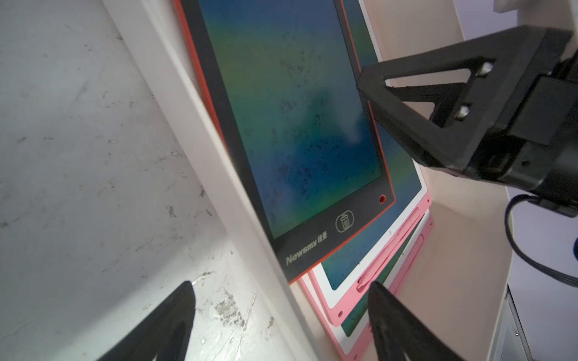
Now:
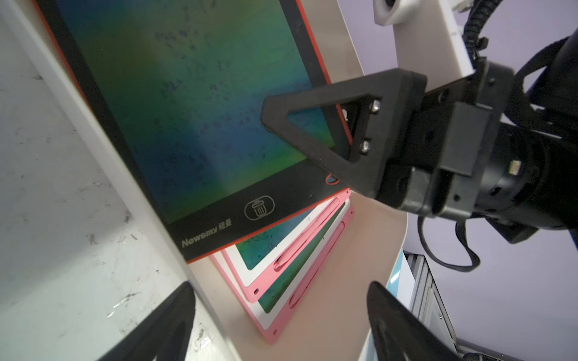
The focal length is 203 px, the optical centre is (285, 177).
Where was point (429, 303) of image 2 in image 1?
[504, 318]
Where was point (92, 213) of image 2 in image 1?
[170, 184]
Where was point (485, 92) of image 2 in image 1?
moved
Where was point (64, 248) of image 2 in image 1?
[147, 218]
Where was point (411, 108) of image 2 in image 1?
moved
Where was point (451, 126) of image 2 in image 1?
moved
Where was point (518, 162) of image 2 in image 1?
out of view
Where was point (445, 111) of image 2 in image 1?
moved
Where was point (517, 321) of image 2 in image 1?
out of view
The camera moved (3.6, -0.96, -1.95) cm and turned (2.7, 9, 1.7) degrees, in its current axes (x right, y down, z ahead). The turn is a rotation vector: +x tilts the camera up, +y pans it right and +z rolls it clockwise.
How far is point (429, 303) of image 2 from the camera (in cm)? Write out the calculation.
Match in image 1: (504, 318)
Lens distortion: small, but non-square pixels can throw off triangulation
Depth by eye ≈ 45.0 cm
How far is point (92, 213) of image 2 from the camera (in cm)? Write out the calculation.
Match in image 1: (170, 184)
Lens distortion: small
Corrected for the turn = (170, 184) rotated by (-2.7, -9, -1.7) degrees = (123, 199)
Disparity in x = 123 - 92 = 31 px
Pixels from centre = 123 - 285 = -162 px
Depth = (focal length * move right - pixels from centre * move ahead) / disparity = (203 * 3.6 - (-162) * (-1.95)) / 31 = (730.8 - 315.9) / 31 = 414.9 / 31 = 13.4 cm
